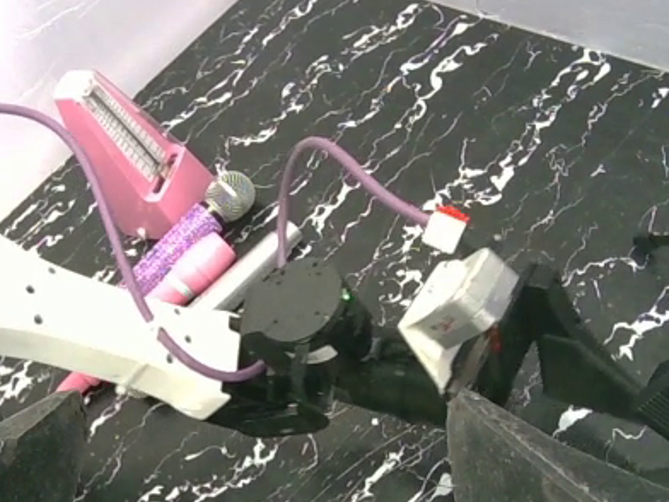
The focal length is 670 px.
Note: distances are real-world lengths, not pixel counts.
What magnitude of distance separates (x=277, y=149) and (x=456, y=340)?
497mm

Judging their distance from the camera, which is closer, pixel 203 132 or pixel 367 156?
pixel 367 156

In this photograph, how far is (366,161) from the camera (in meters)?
0.745

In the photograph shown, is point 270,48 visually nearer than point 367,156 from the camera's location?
No

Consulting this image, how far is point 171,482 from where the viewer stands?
0.585 metres

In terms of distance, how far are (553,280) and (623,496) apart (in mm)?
329

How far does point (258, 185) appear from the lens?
0.772 m

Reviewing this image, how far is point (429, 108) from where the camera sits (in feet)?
2.502

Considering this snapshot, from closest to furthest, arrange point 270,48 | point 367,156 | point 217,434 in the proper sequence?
point 217,434, point 367,156, point 270,48

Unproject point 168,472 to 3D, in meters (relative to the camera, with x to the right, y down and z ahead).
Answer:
(-0.154, 0.204, 0.592)

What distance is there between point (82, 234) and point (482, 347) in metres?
0.593

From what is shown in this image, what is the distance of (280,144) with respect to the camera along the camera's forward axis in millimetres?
799

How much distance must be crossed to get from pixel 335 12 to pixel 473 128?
0.301 meters

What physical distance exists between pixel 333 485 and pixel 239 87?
1.781 ft

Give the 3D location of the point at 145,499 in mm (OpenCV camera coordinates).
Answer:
(-173, 227, 583)

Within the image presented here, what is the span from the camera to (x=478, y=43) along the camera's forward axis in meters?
0.797

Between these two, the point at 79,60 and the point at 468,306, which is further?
the point at 79,60

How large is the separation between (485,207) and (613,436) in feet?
0.805

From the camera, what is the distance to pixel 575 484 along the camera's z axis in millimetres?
91

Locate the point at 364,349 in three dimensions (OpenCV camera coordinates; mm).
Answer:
(18, 60, 406)

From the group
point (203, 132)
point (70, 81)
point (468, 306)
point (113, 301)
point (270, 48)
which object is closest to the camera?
point (468, 306)

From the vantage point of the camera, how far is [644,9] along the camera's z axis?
673mm

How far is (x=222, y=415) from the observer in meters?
0.448
